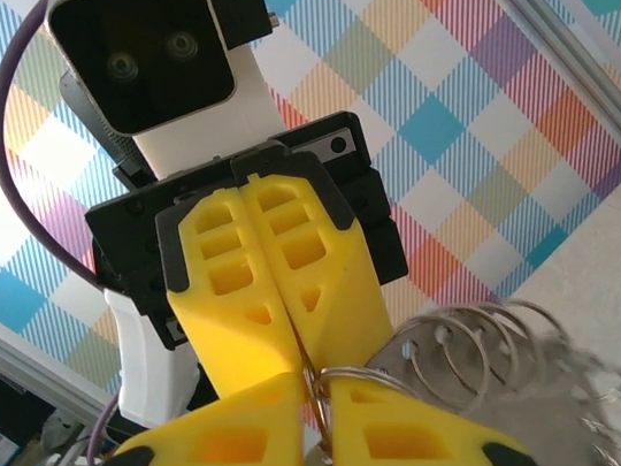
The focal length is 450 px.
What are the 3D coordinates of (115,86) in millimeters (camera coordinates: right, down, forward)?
(-56, -42, 128)

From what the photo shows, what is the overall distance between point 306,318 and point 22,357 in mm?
881

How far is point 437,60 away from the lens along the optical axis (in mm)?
742

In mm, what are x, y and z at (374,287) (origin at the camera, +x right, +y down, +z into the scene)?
(16, 13, 111)

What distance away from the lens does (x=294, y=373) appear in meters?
0.09

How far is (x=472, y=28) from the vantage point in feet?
2.41

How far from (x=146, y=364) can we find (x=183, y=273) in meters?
0.27

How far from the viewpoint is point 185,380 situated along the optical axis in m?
0.38

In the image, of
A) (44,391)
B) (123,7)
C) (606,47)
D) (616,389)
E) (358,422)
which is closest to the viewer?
(358,422)

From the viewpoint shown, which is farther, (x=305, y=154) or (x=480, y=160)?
(x=480, y=160)

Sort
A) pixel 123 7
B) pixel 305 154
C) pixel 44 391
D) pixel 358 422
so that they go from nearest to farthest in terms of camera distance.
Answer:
pixel 358 422, pixel 123 7, pixel 305 154, pixel 44 391

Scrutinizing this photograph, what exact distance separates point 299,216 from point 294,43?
0.66 m

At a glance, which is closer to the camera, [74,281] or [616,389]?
[616,389]

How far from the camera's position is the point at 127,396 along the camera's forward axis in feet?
1.26

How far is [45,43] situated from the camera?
0.68 meters

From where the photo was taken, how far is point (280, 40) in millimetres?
709

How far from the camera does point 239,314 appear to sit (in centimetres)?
10.0

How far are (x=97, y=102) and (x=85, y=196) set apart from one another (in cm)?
68.3

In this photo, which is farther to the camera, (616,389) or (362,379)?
(616,389)

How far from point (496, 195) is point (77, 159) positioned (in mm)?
718

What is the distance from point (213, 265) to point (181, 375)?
28.6 cm

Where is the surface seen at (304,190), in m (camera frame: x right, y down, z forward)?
(-0.002, -0.012, 0.126)

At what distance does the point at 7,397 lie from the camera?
0.87m
